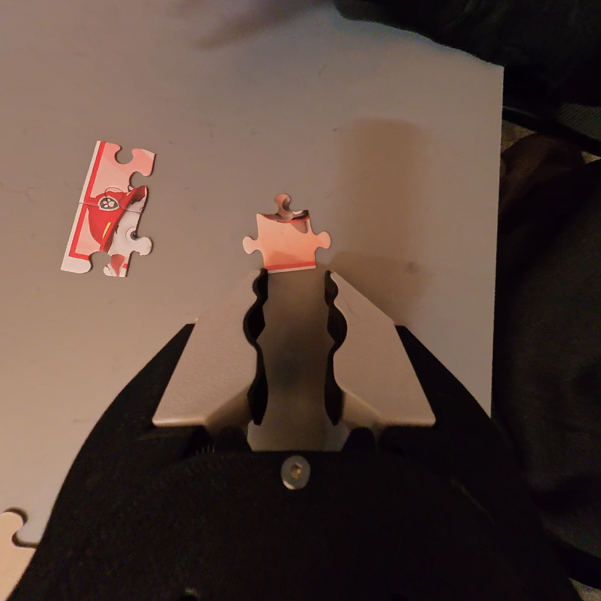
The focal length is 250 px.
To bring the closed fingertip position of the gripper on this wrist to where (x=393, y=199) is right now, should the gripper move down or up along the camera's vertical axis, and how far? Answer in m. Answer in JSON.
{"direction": "up", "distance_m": 0.055}

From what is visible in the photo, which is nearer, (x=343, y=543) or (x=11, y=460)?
(x=343, y=543)

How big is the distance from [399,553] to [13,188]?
0.23 meters

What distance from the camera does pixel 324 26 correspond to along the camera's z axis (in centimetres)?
18.4

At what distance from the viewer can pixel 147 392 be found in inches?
2.75

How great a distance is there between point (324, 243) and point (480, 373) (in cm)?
13.1

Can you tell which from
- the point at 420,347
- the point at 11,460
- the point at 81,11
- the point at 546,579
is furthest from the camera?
the point at 81,11

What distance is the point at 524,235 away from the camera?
8.63 inches

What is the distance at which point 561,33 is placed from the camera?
0.588ft

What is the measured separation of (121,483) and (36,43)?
25.1 centimetres

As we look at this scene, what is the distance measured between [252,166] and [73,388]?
6.36 inches

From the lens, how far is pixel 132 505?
4.6 centimetres

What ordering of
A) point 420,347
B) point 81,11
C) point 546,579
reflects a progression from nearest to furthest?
point 546,579 < point 420,347 < point 81,11

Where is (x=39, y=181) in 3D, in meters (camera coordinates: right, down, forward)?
(-0.148, -0.068, 0.143)

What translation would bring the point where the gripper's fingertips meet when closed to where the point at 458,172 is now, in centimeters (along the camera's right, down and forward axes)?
(11.4, -7.8, 3.0)

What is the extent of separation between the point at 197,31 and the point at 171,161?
97mm

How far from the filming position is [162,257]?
14.7 cm

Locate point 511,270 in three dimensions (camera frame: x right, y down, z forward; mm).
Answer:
(172, -24, 205)

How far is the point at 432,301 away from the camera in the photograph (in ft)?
0.55

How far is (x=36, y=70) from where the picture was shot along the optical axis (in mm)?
151

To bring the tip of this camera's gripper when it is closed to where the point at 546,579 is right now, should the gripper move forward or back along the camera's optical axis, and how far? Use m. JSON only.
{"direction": "back", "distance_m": 0.112}

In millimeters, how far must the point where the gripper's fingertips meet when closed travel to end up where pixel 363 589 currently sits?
129

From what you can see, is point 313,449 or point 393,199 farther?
point 393,199

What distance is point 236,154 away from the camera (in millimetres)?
162

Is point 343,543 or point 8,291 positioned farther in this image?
point 8,291

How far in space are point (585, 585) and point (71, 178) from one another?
495 millimetres

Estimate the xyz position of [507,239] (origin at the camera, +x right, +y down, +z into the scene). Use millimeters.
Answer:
(188, -55, 229)
